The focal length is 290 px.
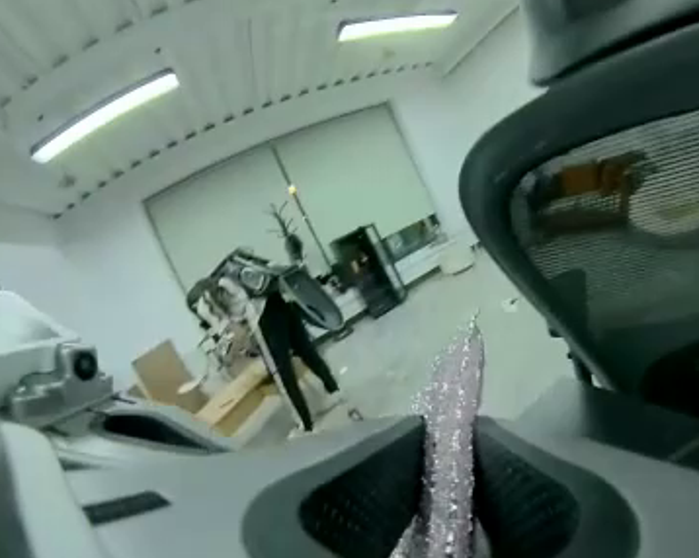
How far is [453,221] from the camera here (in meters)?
4.209

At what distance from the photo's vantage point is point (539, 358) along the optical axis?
132.2cm

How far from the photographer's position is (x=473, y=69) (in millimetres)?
3402

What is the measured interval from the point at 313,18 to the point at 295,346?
9.150 ft

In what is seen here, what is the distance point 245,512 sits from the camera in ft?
0.158

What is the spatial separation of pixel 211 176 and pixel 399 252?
2712 mm

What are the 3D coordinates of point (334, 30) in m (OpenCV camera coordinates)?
(-0.324, -2.481, 2.552)

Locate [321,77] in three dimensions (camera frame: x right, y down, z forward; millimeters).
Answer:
(-501, -2526, 3442)

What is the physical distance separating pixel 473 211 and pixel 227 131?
425.6 centimetres

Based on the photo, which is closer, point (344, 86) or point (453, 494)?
point (453, 494)

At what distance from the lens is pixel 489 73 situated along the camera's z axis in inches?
125.65

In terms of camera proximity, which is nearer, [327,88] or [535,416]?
[535,416]

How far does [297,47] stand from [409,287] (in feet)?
10.605

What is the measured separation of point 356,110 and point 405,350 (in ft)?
11.009

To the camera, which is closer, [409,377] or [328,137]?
[409,377]

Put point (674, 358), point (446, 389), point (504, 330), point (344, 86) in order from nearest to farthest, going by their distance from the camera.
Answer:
point (446, 389) < point (674, 358) < point (504, 330) < point (344, 86)

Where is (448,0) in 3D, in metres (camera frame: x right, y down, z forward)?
(0.801, -3.025, 2.351)

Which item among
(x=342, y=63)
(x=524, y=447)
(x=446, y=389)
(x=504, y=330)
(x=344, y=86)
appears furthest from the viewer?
(x=344, y=86)

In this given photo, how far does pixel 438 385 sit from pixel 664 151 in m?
0.184

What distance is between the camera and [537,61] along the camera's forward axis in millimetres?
144

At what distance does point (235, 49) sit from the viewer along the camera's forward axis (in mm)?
2363

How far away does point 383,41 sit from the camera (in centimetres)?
301.5

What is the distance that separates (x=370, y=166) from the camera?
13.520 feet
